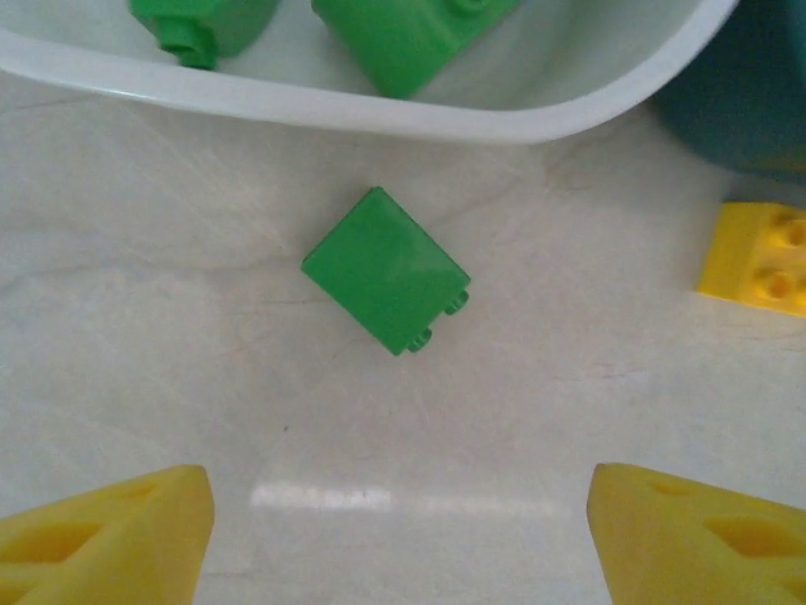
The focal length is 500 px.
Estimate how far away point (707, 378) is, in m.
0.178
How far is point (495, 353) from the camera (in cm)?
16.5
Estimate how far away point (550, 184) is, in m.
0.156
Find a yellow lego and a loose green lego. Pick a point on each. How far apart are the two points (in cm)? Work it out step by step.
Yellow lego: at (762, 259), depth ≈ 15.0 cm
Loose green lego: at (385, 269), depth ≈ 13.9 cm
Offset across the image ≈ 11.6 cm
Depth offset = 15.0 - 13.9 = 1.1 cm
Straight-line distance = √(offset across the image² + depth offset²) = √(11.6² + 1.1²) = 11.7 cm
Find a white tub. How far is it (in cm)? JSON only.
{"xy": [378, 114], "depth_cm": 8.2}
